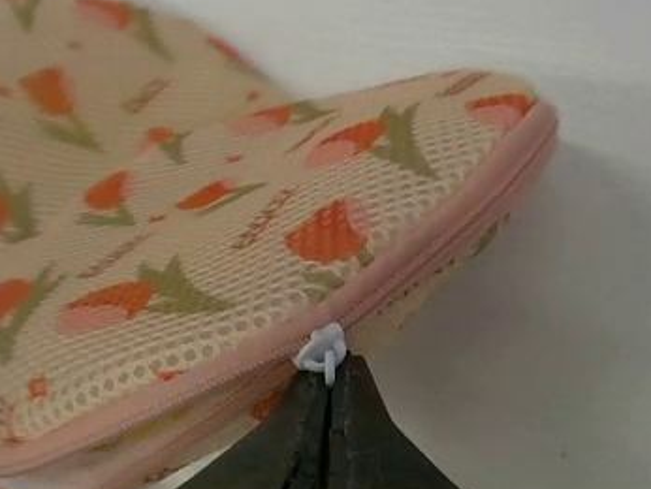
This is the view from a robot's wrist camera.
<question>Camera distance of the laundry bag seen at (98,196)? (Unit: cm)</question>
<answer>26.7</answer>
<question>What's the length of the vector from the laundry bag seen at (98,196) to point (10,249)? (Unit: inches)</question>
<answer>1.4</answer>
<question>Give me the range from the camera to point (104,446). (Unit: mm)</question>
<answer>144</answer>
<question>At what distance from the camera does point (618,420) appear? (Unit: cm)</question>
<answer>23.7</answer>
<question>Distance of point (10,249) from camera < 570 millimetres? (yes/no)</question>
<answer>yes</answer>
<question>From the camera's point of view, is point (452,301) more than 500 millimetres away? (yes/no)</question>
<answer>no</answer>
